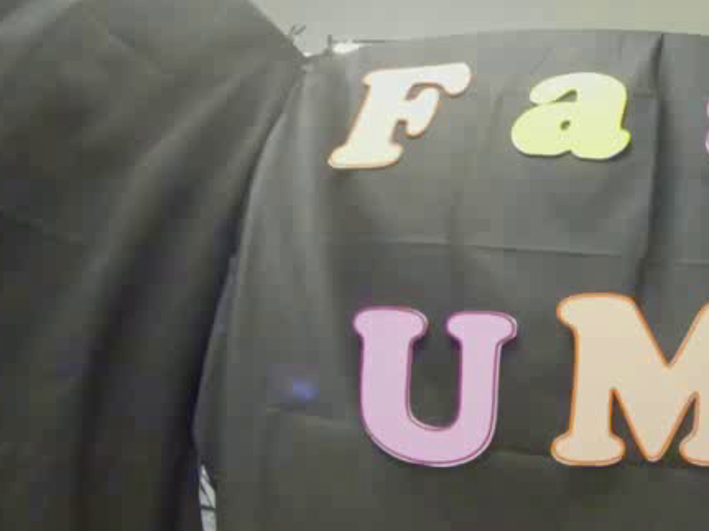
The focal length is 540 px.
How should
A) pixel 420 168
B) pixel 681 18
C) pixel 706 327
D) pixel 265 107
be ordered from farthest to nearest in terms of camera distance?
pixel 681 18, pixel 265 107, pixel 420 168, pixel 706 327

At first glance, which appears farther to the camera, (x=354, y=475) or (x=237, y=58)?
(x=237, y=58)

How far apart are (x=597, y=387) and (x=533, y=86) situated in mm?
797

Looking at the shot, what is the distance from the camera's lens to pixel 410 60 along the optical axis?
137.8 centimetres

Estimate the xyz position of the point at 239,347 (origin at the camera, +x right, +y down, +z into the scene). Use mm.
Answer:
(-252, 179, 1119)

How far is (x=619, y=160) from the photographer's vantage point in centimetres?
96.7

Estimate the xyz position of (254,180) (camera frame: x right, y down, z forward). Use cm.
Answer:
(-25.9, -23.3, 129.2)

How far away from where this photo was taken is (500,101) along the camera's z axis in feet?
3.836

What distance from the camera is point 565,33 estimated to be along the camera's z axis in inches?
47.23

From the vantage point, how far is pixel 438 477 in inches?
34.36

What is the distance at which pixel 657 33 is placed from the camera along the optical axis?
107.9 centimetres

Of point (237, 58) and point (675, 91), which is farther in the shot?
point (237, 58)

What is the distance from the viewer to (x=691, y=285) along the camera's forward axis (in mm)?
794

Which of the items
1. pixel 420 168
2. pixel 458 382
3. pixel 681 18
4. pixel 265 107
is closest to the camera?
pixel 458 382

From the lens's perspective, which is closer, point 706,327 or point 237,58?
point 706,327

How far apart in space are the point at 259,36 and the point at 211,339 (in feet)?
2.854

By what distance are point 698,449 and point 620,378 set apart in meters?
0.191

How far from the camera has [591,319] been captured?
854 millimetres

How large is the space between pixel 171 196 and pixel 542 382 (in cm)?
85.2

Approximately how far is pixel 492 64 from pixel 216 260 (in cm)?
81.7

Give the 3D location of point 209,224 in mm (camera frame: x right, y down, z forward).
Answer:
(-332, -109, 1174)

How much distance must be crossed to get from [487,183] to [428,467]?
25.32 inches

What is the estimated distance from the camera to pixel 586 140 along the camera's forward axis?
40.11 inches
